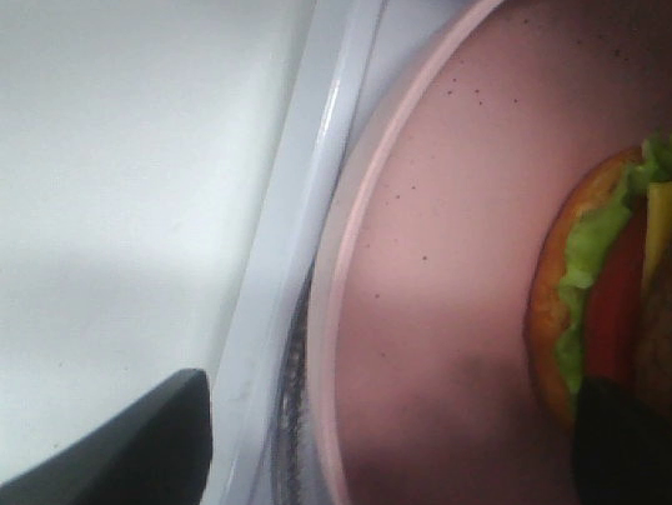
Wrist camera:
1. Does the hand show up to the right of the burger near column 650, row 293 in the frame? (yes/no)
no
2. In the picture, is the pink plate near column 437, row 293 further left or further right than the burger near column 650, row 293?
left
